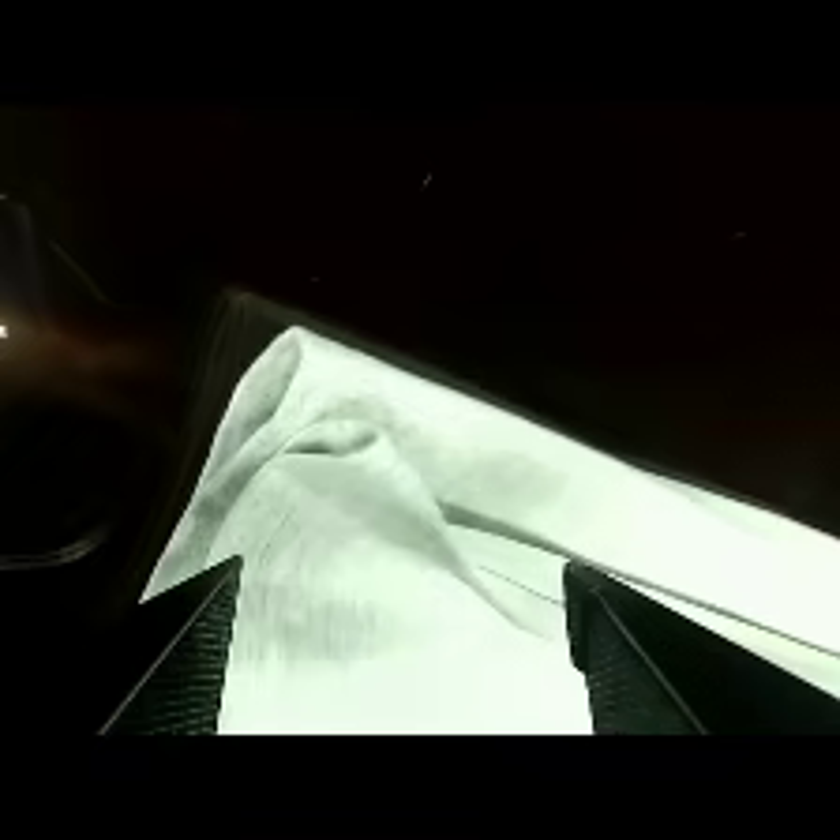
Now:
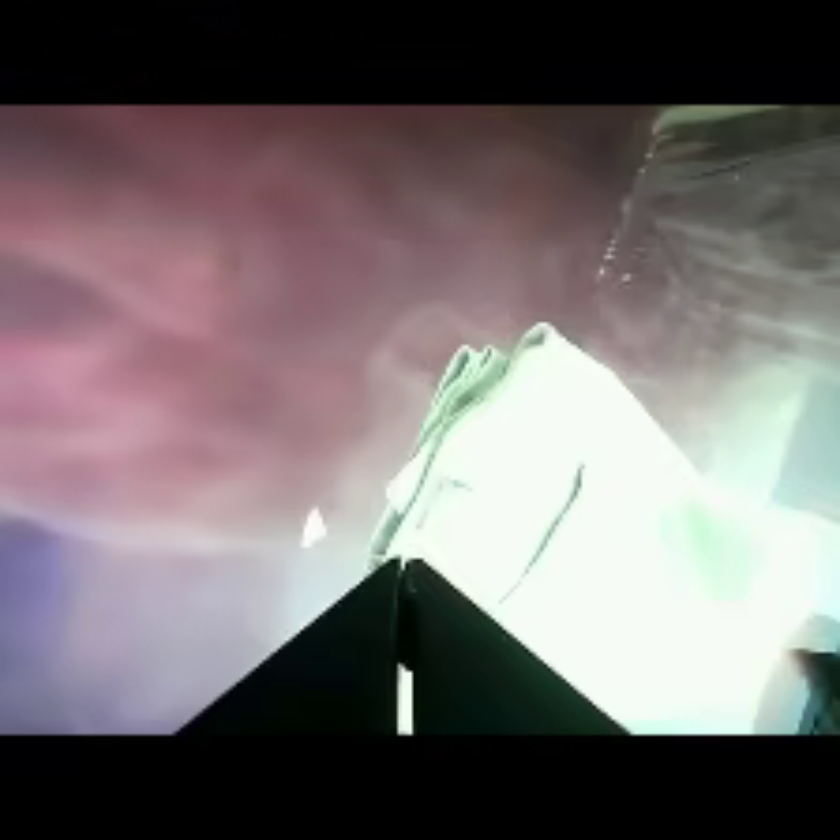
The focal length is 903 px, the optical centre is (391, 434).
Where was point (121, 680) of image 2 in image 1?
out of view
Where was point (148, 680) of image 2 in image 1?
out of view
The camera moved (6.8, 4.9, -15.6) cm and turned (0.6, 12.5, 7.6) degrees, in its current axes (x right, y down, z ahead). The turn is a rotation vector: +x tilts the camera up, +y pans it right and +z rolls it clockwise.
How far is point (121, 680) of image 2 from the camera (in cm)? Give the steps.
Same point in image 1: out of view, so can't triangulate
Estimated depth: about 40.9 cm
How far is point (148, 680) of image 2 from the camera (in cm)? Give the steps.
Same point in image 1: out of view, so can't triangulate
Estimated depth: about 41.7 cm
